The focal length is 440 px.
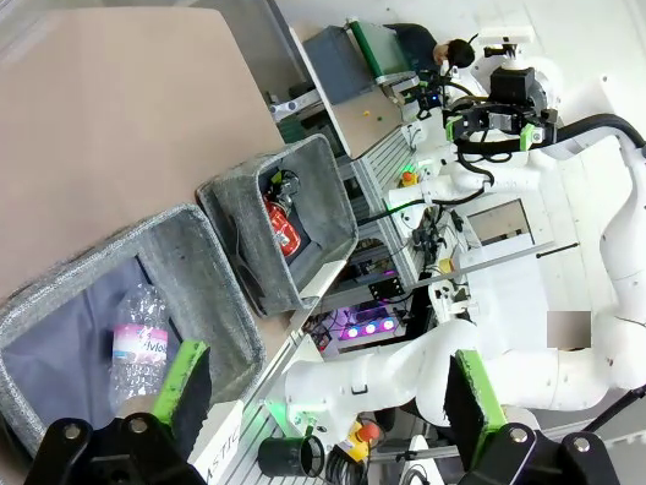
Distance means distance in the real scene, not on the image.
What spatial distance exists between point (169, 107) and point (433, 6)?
2.573 m

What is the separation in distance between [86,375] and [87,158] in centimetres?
24.9

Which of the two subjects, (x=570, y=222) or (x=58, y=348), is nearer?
(x=58, y=348)

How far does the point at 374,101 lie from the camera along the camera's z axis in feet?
7.051

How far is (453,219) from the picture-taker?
2.599 m

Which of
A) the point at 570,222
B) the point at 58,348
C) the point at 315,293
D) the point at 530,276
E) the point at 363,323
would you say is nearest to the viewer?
the point at 58,348

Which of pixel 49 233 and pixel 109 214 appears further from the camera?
pixel 109 214

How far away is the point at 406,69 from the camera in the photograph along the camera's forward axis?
2127mm

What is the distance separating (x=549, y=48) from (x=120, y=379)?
2.894 m

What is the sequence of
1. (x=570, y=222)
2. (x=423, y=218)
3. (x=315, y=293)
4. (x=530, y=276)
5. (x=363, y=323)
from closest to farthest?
(x=315, y=293) < (x=530, y=276) < (x=423, y=218) < (x=363, y=323) < (x=570, y=222)

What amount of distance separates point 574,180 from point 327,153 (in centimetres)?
262.9

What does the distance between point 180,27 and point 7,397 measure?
65.5cm

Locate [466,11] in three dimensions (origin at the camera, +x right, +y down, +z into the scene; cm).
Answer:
(94.3, -148.4, 250.3)

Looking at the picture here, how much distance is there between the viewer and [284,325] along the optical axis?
0.695 m

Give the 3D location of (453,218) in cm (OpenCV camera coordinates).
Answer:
(78.6, -14.4, 259.9)

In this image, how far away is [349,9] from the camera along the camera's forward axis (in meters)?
2.810

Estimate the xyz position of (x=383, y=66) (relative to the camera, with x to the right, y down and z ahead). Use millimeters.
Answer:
(253, -718, 1714)

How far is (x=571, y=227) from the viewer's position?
2.856m

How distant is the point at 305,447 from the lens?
768mm

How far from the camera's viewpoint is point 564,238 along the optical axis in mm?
2906

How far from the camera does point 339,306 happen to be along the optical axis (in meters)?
2.088

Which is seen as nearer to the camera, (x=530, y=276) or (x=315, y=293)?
(x=315, y=293)

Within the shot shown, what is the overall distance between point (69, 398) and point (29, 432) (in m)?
0.117
